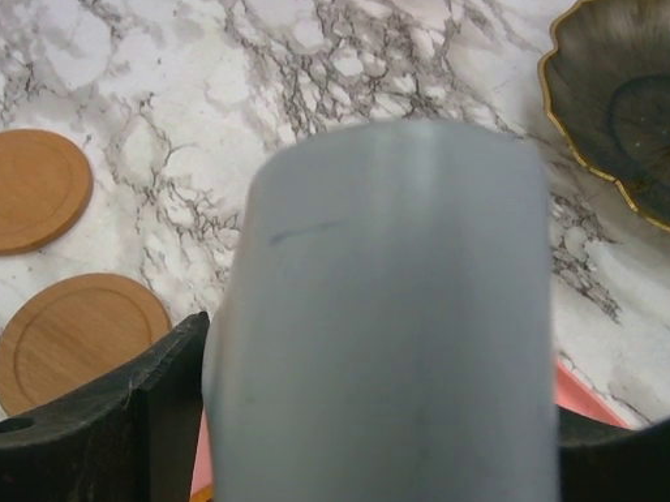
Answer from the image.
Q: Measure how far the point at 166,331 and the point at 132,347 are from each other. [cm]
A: The distance is about 1.9 cm.
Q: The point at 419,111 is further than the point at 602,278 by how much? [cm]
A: Around 5.4 cm, I think.
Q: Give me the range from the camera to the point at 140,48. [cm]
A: Depth: 38.0 cm.
